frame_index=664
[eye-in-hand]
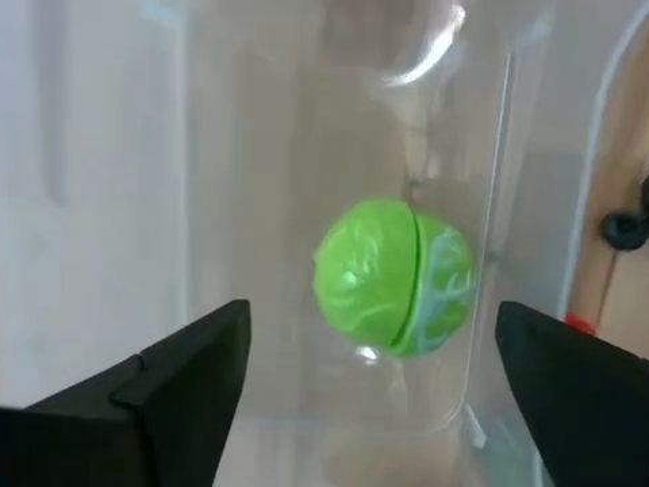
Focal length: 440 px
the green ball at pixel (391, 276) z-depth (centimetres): 12.7
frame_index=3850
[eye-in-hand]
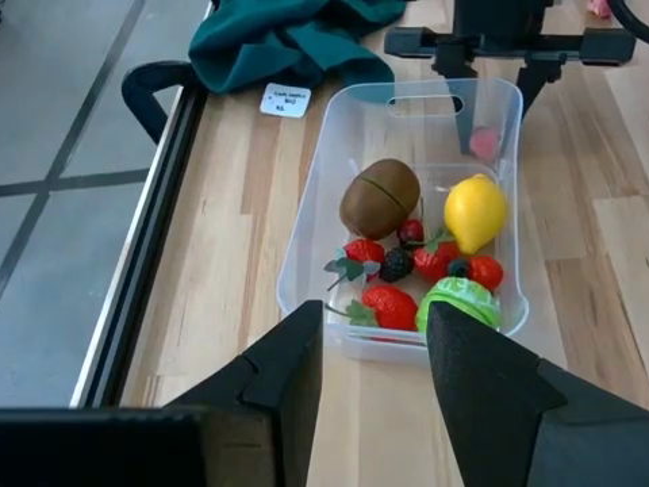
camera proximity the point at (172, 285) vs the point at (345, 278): point at (345, 278)
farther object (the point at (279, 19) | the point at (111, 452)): point at (279, 19)
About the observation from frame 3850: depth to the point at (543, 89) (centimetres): 39.2
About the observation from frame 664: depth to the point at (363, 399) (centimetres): 18.6
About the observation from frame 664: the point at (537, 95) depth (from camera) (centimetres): 15.6
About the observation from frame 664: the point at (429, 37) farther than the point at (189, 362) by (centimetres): 8.4
